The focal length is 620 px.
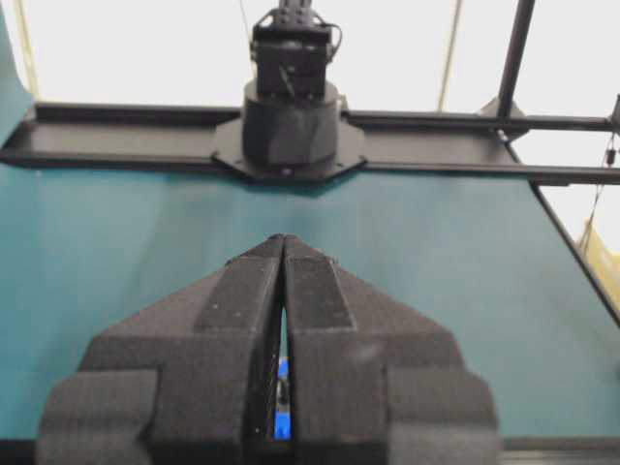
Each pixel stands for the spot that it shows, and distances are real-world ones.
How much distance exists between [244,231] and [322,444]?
567mm

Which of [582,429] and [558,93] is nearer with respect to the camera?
[582,429]

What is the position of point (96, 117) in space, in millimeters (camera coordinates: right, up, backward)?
(-299, 164, -910)

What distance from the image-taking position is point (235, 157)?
2.496 ft

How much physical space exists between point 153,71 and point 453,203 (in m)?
0.787

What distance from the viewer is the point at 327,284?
12.1 centimetres

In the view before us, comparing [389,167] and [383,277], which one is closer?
[383,277]

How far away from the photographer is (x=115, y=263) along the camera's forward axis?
0.598 meters

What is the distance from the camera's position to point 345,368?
0.093 metres

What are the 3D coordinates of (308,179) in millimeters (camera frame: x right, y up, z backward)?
(11, 58, -726)

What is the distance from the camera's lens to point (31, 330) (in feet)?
1.679

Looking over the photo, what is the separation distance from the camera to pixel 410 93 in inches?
53.69

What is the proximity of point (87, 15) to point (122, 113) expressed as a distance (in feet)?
1.332

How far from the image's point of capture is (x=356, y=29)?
50.42 inches

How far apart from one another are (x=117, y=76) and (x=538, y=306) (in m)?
0.999

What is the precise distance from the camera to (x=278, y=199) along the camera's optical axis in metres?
0.711

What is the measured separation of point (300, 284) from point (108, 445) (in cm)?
4.9

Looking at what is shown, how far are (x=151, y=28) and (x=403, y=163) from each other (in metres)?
0.683

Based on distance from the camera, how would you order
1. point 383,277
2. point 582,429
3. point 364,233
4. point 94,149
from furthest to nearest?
point 94,149 > point 364,233 > point 383,277 > point 582,429

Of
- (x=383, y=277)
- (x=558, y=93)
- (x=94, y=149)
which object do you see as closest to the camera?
(x=383, y=277)

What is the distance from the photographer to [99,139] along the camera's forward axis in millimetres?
846

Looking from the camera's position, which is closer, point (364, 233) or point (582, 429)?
point (582, 429)

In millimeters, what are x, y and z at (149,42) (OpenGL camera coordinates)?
(-298, 373, -1231)
